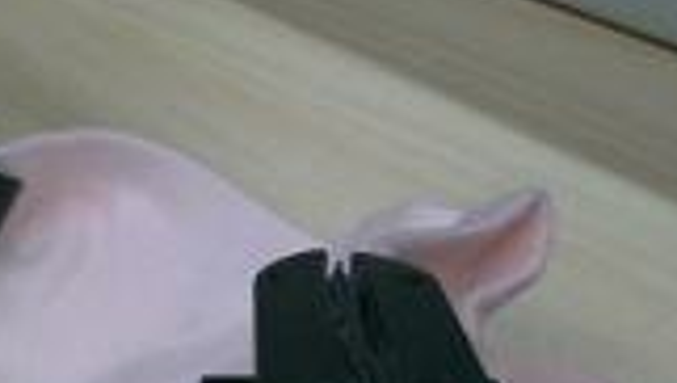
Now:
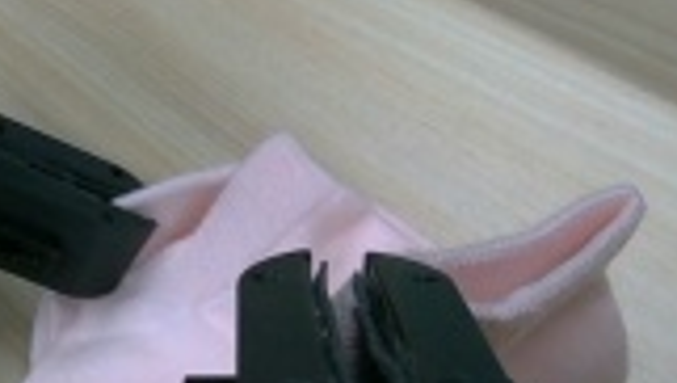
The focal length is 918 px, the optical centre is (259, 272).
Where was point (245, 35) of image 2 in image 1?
[105, 60]
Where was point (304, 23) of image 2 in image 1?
[156, 48]
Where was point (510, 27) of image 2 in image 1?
[328, 47]
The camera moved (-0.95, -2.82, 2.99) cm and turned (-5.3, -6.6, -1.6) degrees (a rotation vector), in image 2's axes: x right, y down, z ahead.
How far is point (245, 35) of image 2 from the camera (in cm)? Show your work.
In image 1: (105, 60)
Lens distortion: small
With the camera's turn undone = (105, 60) rotated by (5.3, 6.6, 1.6) degrees = (217, -31)
Disparity in y = -31 - 35 = -66 px
Pixels from centre = -31 - 272 = -303 px
Depth = (focal length × move down - pixels from centre × move ahead) / disparity = (918 × (-2.82) - (-303) × 2.99) / (-66) = (-2588.76 - (-905.97)) / (-66) = -1682.79 / (-66) = 25.5 cm
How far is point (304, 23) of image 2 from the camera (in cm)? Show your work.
In image 1: (156, 48)
Lens distortion: small
With the camera's turn undone = (156, 48) rotated by (5.3, 6.6, 1.6) degrees = (268, -44)
Disparity in y = -44 - 23 = -67 px
Pixels from centre = -44 - 272 = -316 px
Depth = (focal length × move down - pixels from centre × move ahead) / disparity = (918 × (-2.82) - (-316) × 2.99) / (-67) = (-2588.76 - (-944.84)) / (-67) = -1643.92 / (-67) = 24.5 cm
